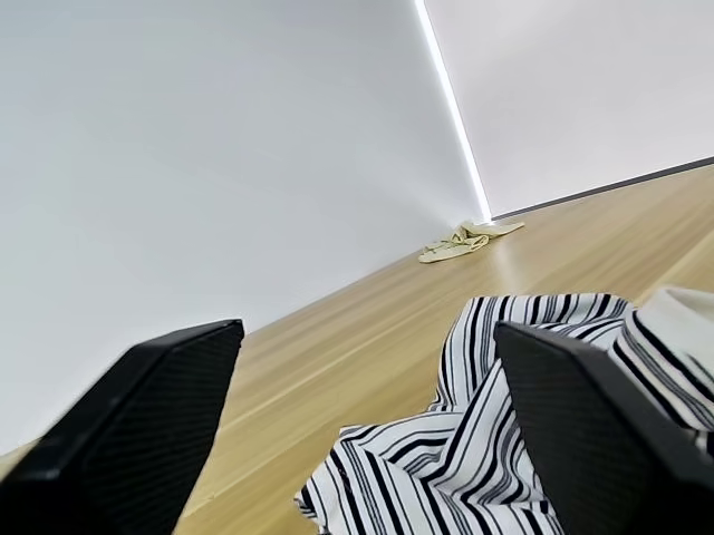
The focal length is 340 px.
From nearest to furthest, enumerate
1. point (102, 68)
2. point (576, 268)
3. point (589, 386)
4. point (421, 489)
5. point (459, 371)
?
1. point (589, 386)
2. point (421, 489)
3. point (459, 371)
4. point (576, 268)
5. point (102, 68)

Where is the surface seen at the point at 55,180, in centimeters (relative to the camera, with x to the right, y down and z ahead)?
(-53.2, -18.9, 58.2)

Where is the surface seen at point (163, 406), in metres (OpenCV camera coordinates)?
(-0.037, 0.022, 0.063)

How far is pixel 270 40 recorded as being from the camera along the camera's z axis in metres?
0.730

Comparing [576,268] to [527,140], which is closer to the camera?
[576,268]

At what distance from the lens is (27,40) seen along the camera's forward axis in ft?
1.839

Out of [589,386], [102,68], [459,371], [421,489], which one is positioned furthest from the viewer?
[102,68]

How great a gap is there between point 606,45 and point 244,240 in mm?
825

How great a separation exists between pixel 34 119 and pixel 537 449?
33.28 inches

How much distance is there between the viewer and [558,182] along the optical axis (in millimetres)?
839

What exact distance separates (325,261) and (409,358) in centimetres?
49.4

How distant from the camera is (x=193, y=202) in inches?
26.54

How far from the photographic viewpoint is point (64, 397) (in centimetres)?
60.3

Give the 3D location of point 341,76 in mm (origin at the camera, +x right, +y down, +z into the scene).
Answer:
(-47, -506, 805)

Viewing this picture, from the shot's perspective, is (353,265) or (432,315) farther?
(353,265)

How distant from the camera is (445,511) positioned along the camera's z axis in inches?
6.69

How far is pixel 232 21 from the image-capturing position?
0.696m

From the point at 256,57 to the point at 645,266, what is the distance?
79.0 cm

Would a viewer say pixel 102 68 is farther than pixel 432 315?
Yes

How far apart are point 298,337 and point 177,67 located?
0.577 meters

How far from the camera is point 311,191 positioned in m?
0.782

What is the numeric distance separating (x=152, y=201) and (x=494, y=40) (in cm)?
85.5

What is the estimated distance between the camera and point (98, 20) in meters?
0.602
